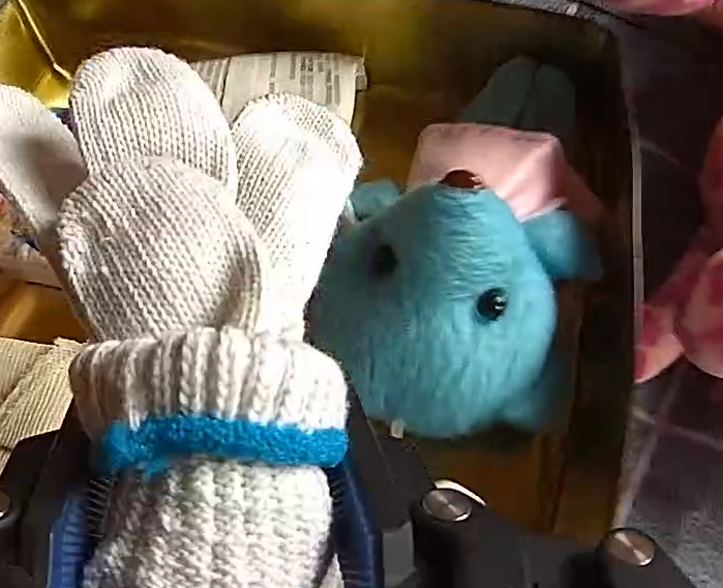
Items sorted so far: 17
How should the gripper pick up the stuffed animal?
Grip it gently around its soft body and avoid pulling on the eyes or nose.

In this picture, how far from the camera is the spot at pixel (178, 373)?
Approximately 75 mm

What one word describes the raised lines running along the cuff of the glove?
Ribbed

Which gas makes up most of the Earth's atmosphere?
Nitrogen

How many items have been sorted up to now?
17 items

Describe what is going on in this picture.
A white glove with a blue band is at the gripper, above a gold-coloured box. A blue stuffed animal with a pink garment lies in the box, near a piece of printed paper. Something pink and red can be partly seen outside the box on the right.

Depth comparison between the white knit glove located at (197, 244) and the blue plush located at (446, 306): which is farther?
The blue plush

What's the distance to the spot at pixel (152, 166) from the camera position?
Approximately 96 mm

What is the distance between the camera and the spot at pixel (672, 9)?
Approximately 197 mm

